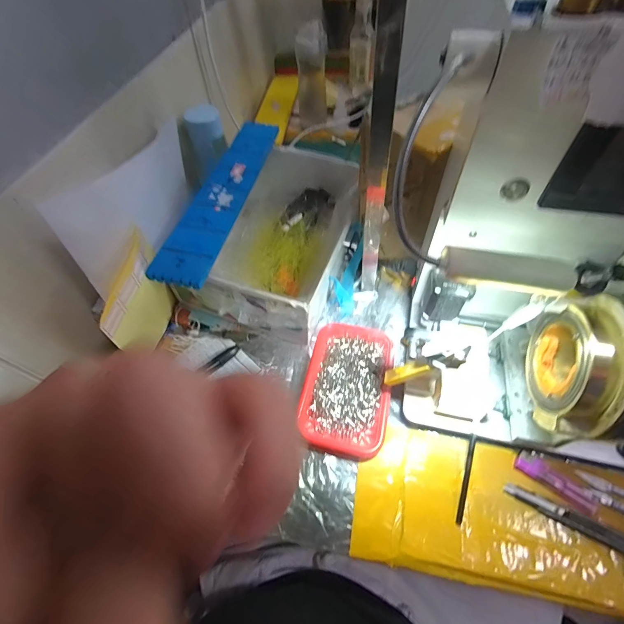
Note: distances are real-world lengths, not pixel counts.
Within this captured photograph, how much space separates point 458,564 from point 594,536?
13.7 centimetres

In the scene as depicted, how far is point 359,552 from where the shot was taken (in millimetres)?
329

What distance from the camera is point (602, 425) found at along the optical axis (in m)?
0.244

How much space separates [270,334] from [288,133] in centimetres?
61.4

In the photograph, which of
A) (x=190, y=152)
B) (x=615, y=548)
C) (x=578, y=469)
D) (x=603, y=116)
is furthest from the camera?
(x=190, y=152)

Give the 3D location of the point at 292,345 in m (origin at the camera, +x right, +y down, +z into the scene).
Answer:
(-0.029, 0.049, 0.472)

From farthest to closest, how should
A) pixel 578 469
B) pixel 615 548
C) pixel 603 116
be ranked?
pixel 578 469, pixel 615 548, pixel 603 116

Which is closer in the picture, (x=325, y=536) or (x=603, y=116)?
(x=603, y=116)

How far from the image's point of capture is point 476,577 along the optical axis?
31.8 centimetres

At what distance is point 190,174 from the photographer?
56.9cm

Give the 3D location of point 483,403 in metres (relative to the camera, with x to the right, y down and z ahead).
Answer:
(0.193, 0.103, 0.363)

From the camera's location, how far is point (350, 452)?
377 mm

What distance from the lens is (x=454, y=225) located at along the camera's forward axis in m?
0.364

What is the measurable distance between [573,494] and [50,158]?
65.5 centimetres

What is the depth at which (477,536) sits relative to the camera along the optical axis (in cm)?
33.0

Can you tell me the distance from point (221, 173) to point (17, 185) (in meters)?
0.242

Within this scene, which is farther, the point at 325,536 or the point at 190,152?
the point at 190,152

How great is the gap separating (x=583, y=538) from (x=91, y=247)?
1.967ft

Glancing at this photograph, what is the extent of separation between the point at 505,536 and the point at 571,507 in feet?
0.243

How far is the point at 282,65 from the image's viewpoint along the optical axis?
1.022m

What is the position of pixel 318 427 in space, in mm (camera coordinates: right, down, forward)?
(8, 142, 395)

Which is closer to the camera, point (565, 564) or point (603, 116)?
point (603, 116)

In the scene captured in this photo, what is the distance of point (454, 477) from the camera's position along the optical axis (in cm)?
35.8
